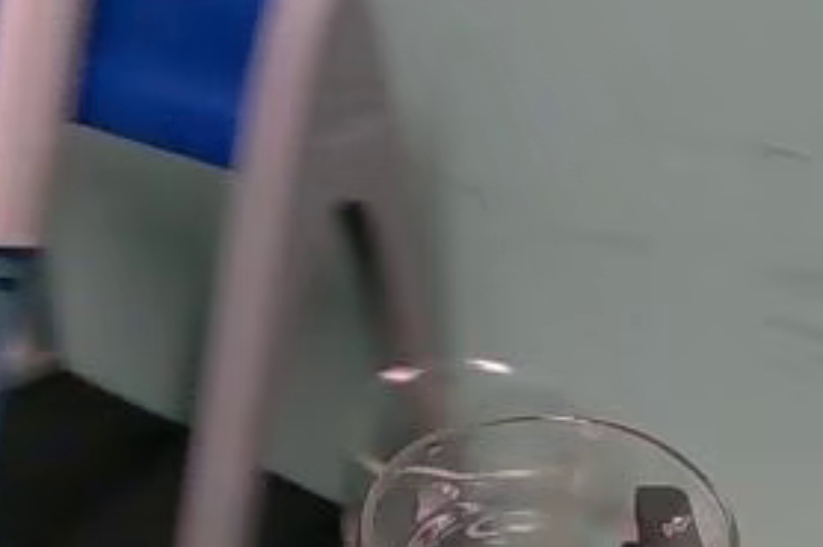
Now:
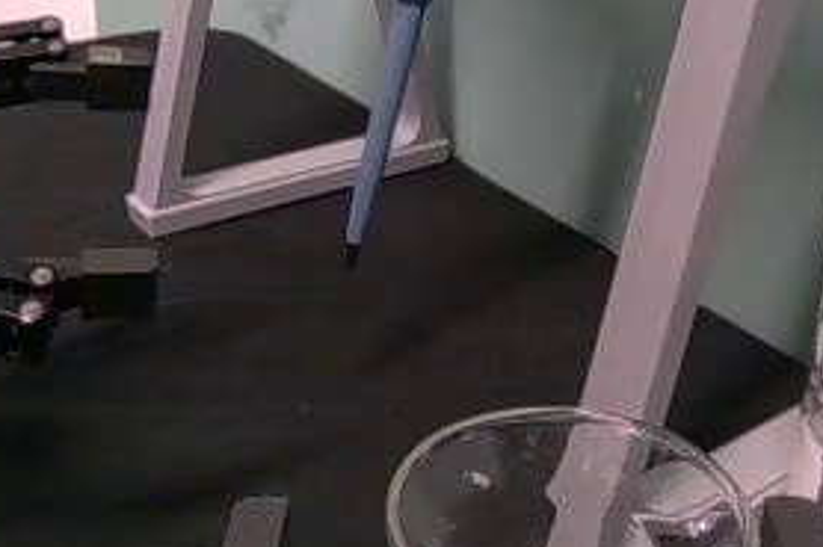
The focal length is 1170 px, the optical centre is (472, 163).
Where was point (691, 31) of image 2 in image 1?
[228, 313]
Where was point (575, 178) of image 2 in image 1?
[170, 378]
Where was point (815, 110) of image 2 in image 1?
[353, 319]
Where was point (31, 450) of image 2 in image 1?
out of view
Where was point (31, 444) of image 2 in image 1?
out of view
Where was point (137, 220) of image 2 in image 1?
out of view
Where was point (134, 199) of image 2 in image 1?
out of view
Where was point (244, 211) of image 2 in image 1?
out of view
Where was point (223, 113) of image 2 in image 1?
out of view
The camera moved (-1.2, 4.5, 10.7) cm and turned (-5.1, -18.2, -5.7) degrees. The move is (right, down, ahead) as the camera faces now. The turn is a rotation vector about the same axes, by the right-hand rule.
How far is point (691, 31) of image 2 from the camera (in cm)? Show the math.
Same point in image 1: (228, 313)
Lens distortion: small
Corrected for the turn = (228, 313) rotated by (5.1, 18.2, 5.7) degrees = (595, 200)
Disparity in y = 200 - 31 = 169 px
Pixels from centre = 200 - 163 = 37 px
Depth = (focal length * move down - pixels from centre * move ahead) / disparity = (1170 * 4.5 - 37 * 10.7) / 169 = (5265 - 395.9) / 169 = 4869.1 / 169 = 28.8 cm
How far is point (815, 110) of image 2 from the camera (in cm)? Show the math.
Same point in image 1: (353, 319)
Lens distortion: small
Corrected for the turn = (353, 319) rotated by (5.1, 18.2, 5.7) degrees = (718, 221)
Disparity in y = 221 - 110 = 111 px
Pixels from centre = 221 - 163 = 58 px
Depth = (focal length * move down - pixels from centre * move ahead) / disparity = (1170 * 4.5 - 58 * 10.7) / 111 = (5265 - 620.6) / 111 = 4644.4 / 111 = 41.8 cm
